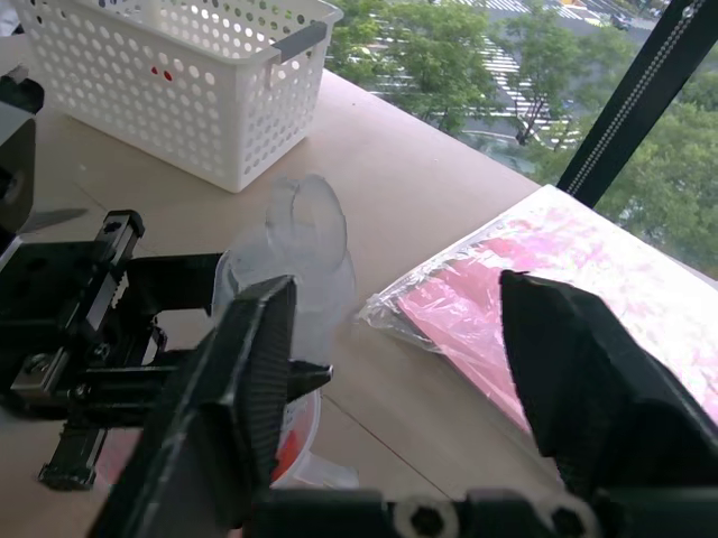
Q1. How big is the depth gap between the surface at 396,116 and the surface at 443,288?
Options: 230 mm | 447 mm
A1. 230 mm

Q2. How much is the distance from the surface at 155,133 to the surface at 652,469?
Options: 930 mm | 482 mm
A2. 482 mm

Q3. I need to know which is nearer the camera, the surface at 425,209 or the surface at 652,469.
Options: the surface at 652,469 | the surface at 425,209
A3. the surface at 652,469

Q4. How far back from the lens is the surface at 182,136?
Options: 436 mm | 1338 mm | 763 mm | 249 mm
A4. 436 mm

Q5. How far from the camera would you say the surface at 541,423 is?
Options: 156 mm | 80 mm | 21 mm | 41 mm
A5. 80 mm

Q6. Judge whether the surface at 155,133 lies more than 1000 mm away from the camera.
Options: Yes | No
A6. No

